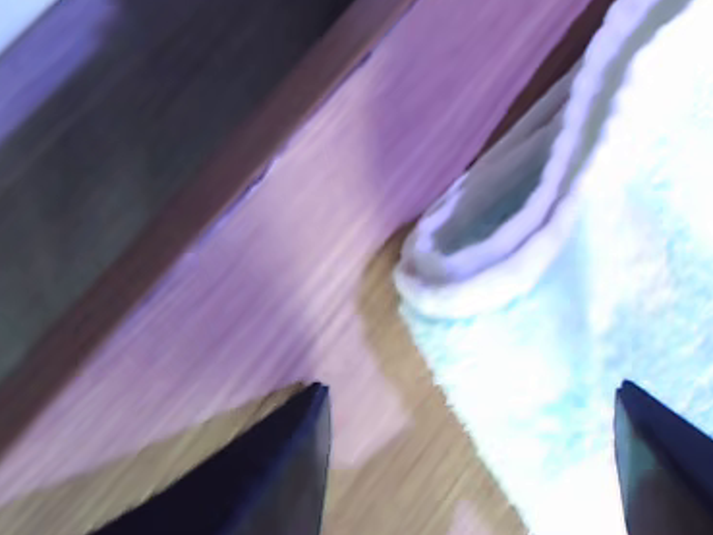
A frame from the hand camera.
[request] At what distance from the camera does point (690, 16) appear?
[reply] Roughly 148mm.
[request] Quick one: depth of point (161, 460)?
[reply] Roughly 131mm.
[request] Is point (702, 261) located more distant from the camera compared to point (227, 404)? True or false?
[reply] True.
[request] is point (551, 422) further away than 310mm from cam
True or false?
[reply] False.
[request] What's the depth of point (408, 420) in this frame?
[reply] Roughly 154mm.
